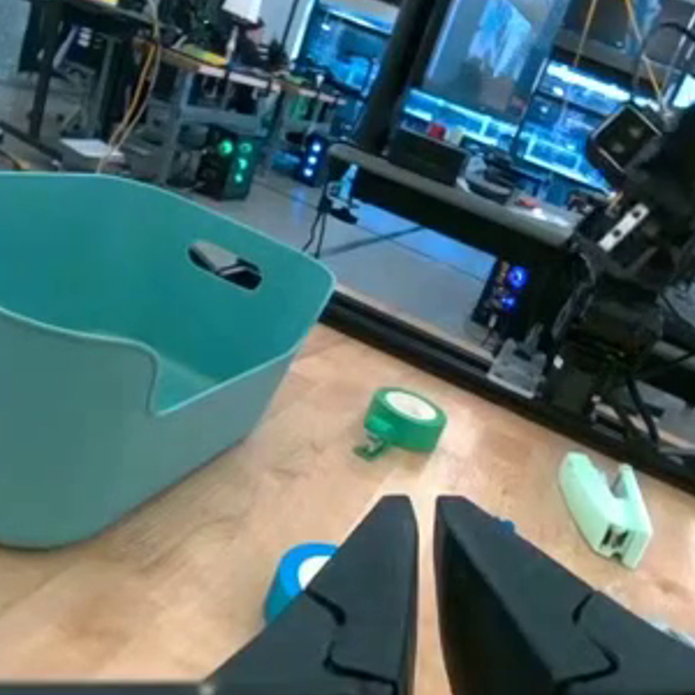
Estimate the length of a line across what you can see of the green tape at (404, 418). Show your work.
True size ≈ 6.0 cm
Opposite edges: (364, 418), (438, 439)
Size in the image = √((438 - 364)² + (439 - 418)²) = 77 px
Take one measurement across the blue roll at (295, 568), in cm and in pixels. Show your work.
True size ≈ 3.9 cm
Opposite edges: (264, 604), (318, 543)
Size in the image = √((318 - 264)² + (604 - 543)²) = 81 px
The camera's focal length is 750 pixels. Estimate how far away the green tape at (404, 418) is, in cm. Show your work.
Distance from the camera = focal length × true size / size in the image = 750 × 6.0 / 77 = 58.4 cm
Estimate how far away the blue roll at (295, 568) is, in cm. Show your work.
Distance from the camera = focal length × true size / size in the image = 750 × 3.9 / 81 = 36.1 cm
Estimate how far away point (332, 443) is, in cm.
52.5
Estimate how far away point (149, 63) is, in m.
3.630
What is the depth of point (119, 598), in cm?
32.1
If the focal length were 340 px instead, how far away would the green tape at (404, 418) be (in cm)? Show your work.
Distance from the camera = focal length × true size / size in the image = 340 × 6.0 / 77 = 26.5 cm
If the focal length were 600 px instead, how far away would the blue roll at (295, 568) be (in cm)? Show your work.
Distance from the camera = focal length × true size / size in the image = 600 × 3.9 / 81 = 28.9 cm
